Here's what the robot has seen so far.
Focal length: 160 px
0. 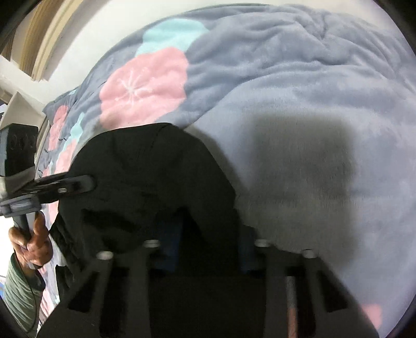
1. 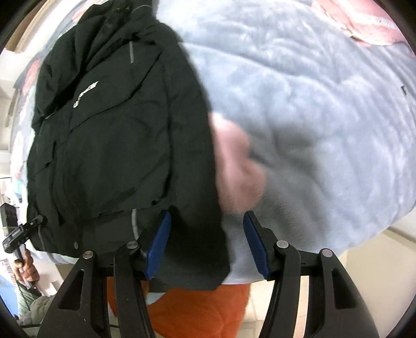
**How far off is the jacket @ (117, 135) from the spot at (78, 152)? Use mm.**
80 millimeters

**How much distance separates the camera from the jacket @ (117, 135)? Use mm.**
158 millimeters

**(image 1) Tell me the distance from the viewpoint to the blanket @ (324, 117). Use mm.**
129 millimeters

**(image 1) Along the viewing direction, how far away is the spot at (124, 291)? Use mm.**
44 millimeters

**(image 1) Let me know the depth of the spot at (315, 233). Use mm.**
129 millimeters

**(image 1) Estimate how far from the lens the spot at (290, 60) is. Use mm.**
133 millimeters

